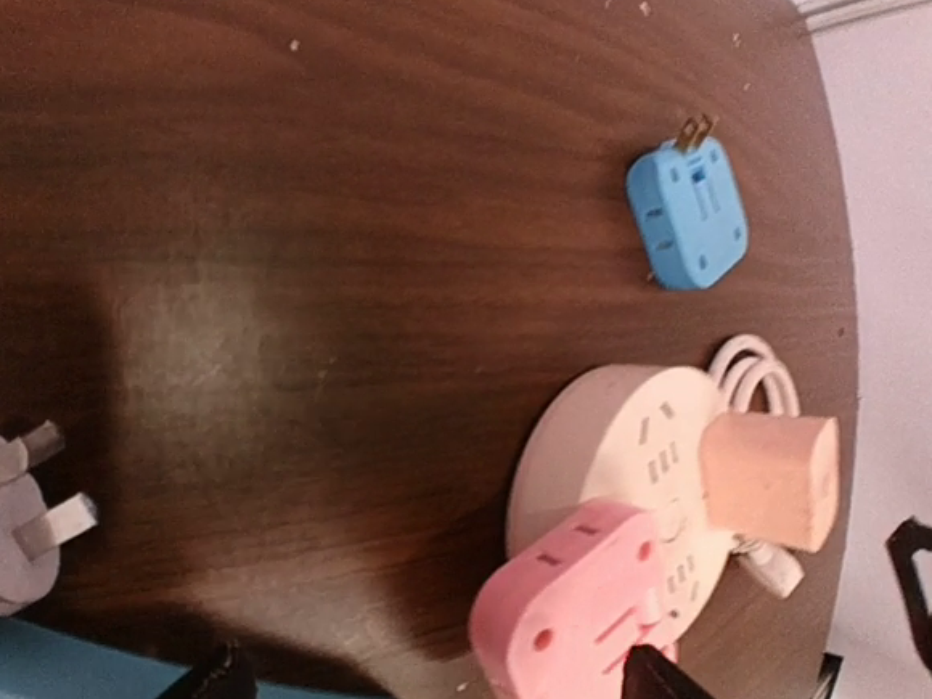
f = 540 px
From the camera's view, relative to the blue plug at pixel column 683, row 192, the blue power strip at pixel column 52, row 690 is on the left.
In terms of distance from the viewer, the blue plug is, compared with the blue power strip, farther.
